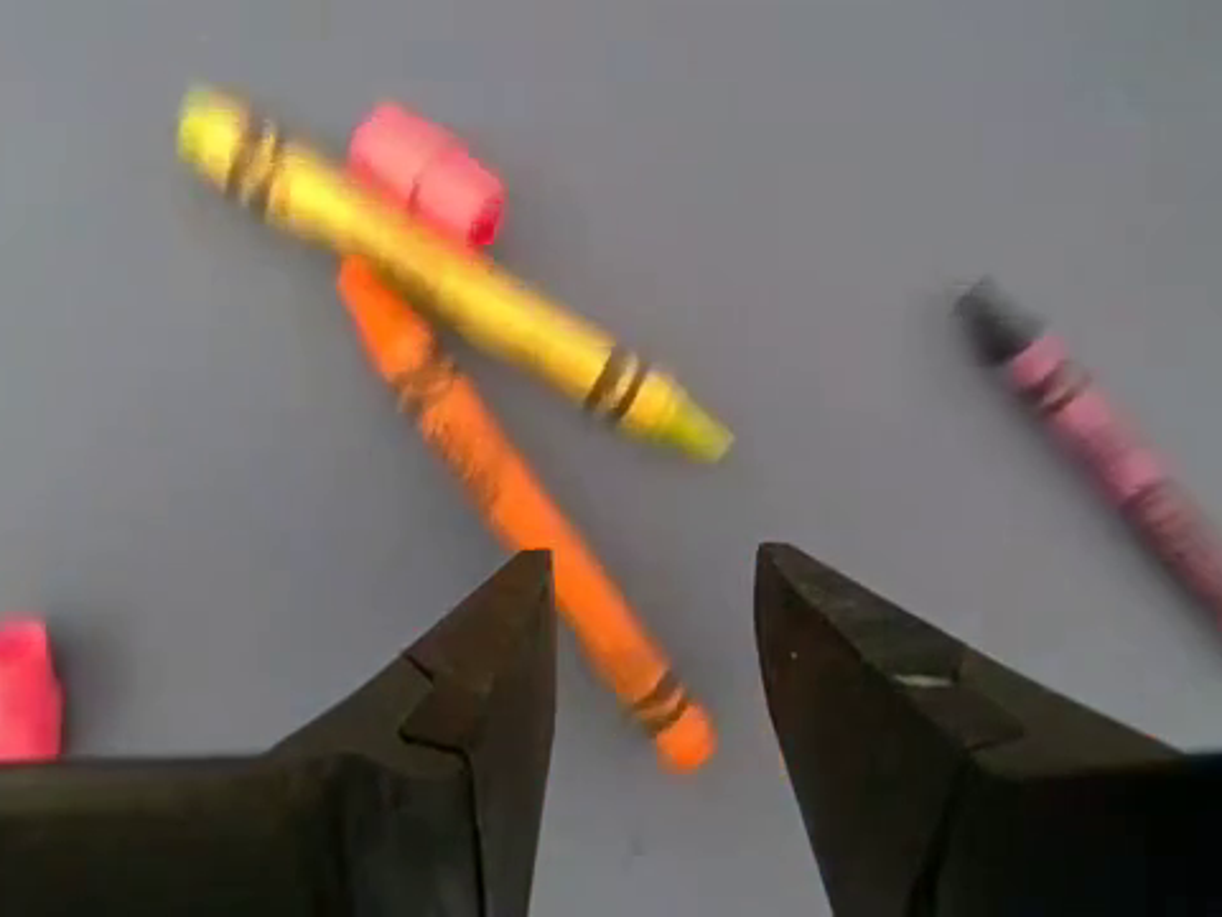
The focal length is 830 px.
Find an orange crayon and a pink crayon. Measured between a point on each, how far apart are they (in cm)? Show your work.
Orange crayon: at (500, 497), depth ≈ 12.7 cm
Pink crayon: at (1139, 497), depth ≈ 14.2 cm
Difference in the image plane ≈ 11.0 cm
Depth difference = 14.2 − 12.7 = 1.5 cm
Total distance = √(difference in the image plane² + depth difference²) = √(11.0² + 1.5²) = 11.1 cm
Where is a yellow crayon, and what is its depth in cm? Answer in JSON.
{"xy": [449, 281], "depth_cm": 12.4}
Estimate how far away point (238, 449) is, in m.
0.128
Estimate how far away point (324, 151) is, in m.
0.130
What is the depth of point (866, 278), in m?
0.142
